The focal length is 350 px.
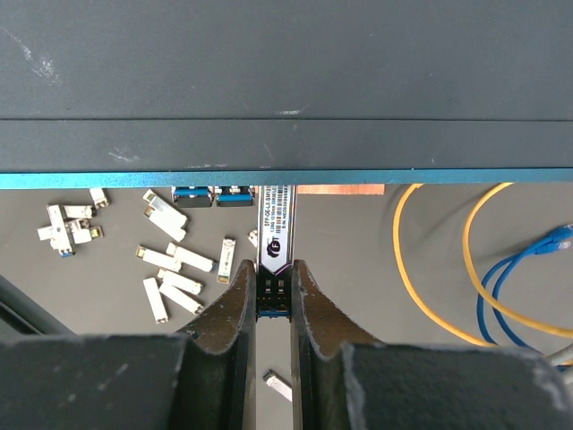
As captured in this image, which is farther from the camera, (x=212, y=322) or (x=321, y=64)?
(x=321, y=64)

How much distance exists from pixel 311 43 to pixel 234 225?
0.32m

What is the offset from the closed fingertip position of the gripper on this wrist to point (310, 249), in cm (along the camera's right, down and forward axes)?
(3.2, 1.8, 27.6)

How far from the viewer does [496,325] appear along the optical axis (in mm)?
449

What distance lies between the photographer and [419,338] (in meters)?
0.45

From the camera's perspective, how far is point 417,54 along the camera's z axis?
0.11 meters

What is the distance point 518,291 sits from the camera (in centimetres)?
44.6

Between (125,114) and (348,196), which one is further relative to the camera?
(348,196)

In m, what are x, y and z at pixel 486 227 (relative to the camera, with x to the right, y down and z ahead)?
(0.248, 0.012, 0.431)

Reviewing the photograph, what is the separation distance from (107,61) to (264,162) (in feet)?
0.18

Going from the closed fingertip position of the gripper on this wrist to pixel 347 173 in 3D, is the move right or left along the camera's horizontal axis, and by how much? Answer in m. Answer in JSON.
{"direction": "right", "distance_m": 0.023}

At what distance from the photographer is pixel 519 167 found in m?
0.12

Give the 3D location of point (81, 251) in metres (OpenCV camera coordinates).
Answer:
(-0.243, 0.039, 0.410)

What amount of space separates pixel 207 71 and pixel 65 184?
0.06m

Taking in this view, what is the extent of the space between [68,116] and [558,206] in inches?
20.46

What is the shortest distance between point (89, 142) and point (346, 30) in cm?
8.5

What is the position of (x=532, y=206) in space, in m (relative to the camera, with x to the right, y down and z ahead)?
(0.304, -0.014, 0.430)

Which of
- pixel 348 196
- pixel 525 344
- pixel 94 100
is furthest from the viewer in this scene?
pixel 525 344

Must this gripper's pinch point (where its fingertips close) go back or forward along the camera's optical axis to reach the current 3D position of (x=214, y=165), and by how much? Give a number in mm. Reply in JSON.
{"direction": "back", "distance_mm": 40}

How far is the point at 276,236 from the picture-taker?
0.13 metres

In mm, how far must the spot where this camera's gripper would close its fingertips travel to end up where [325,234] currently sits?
279

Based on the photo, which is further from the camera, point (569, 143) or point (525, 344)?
point (525, 344)

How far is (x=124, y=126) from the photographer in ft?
0.34

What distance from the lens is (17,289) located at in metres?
0.42

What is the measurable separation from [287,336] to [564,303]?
52.1 centimetres

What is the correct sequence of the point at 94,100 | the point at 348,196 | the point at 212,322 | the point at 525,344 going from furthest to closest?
1. the point at 525,344
2. the point at 348,196
3. the point at 94,100
4. the point at 212,322

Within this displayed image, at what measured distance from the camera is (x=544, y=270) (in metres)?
0.44
